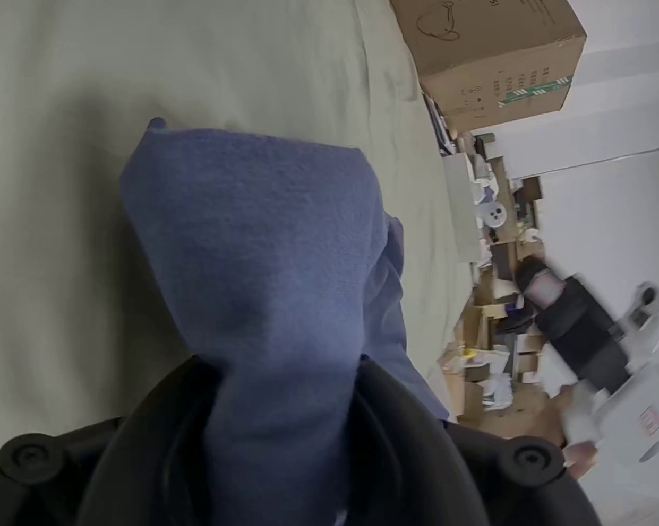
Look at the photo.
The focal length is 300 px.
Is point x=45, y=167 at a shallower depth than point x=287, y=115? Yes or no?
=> yes
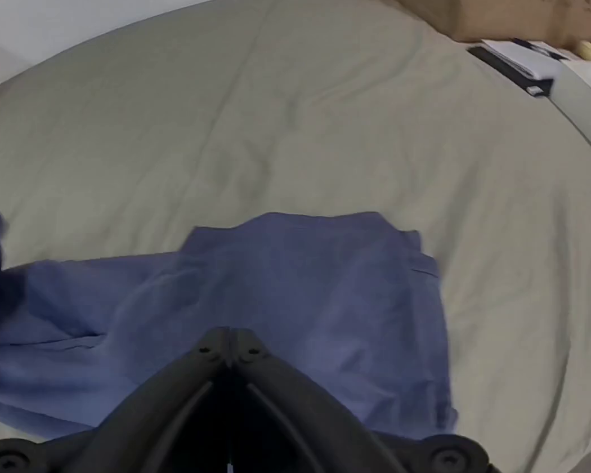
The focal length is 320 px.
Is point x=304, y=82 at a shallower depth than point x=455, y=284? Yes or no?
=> no
